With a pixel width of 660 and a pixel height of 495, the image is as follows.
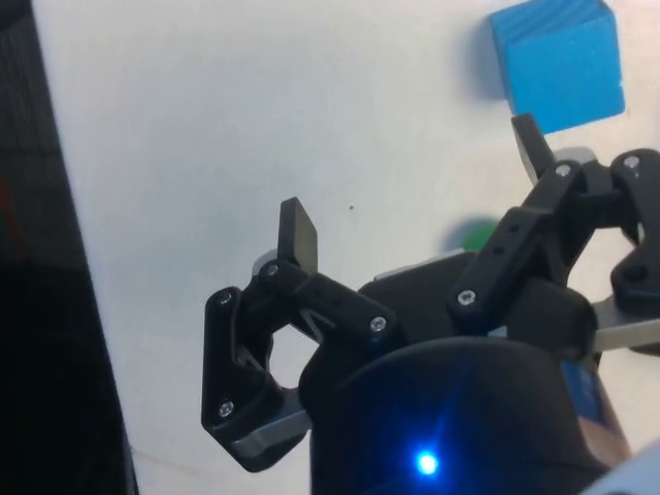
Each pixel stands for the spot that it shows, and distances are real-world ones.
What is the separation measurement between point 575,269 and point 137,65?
0.305 m

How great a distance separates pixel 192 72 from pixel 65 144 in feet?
0.331

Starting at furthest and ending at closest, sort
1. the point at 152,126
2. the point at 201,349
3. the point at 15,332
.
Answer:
the point at 15,332
the point at 201,349
the point at 152,126

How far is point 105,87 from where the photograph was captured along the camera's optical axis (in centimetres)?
36.9

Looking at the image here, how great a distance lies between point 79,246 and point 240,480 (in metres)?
1.064

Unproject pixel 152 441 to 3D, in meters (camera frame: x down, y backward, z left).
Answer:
(0.170, -0.585, 0.167)

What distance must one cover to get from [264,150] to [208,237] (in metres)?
0.082

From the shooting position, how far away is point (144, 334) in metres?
0.496

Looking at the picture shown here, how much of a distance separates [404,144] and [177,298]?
208 millimetres

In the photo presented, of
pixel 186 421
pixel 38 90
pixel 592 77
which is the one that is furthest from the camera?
pixel 38 90

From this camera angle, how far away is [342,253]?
43.1 centimetres

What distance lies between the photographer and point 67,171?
40.9cm

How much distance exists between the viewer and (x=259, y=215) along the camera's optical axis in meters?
0.416

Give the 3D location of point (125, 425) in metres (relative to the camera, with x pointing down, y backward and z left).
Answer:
(0.151, -0.573, 0.187)

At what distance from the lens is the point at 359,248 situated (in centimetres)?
42.6

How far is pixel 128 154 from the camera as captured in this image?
0.395m

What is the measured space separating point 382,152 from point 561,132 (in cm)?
10.3

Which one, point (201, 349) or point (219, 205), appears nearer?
point (219, 205)

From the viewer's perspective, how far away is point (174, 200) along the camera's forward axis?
41.4 centimetres

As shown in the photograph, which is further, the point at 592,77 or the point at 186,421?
the point at 186,421

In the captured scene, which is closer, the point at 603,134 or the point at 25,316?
the point at 603,134

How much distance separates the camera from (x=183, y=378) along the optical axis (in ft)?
1.726

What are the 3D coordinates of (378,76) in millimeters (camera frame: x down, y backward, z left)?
(-102, -352, -26)
